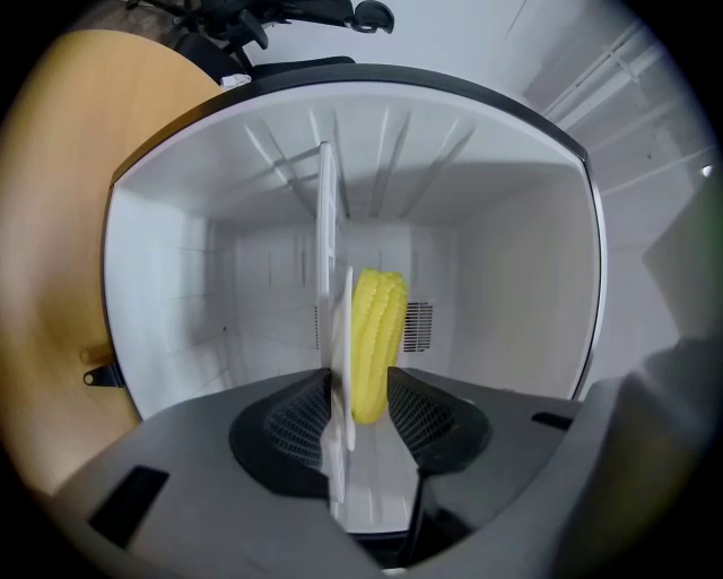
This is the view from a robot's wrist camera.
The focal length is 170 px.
is the camera less than 5 centimeters away from the yellow corn cob at (375, 340)
Answer in JSON.
Answer:
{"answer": false}
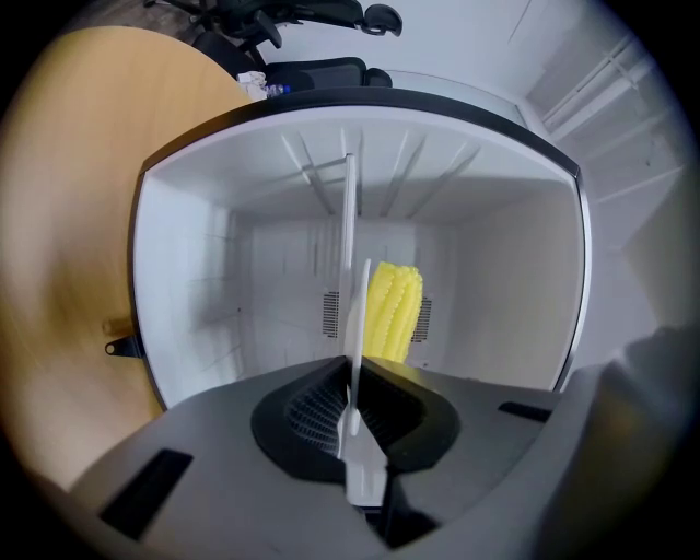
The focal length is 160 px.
is the camera less than 6.3 centimeters away from the corn at (394, 312)
Answer in JSON.
Answer:
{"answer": false}
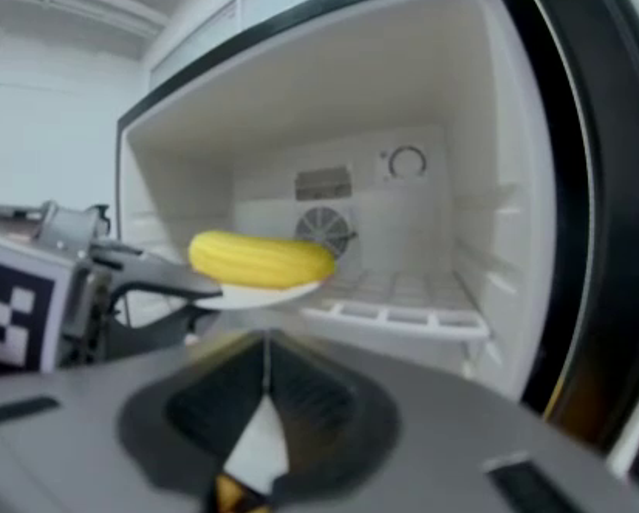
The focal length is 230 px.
is the camera less than 10 centimeters away from the corn at (260, 261)
Answer in JSON.
Answer:
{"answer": false}
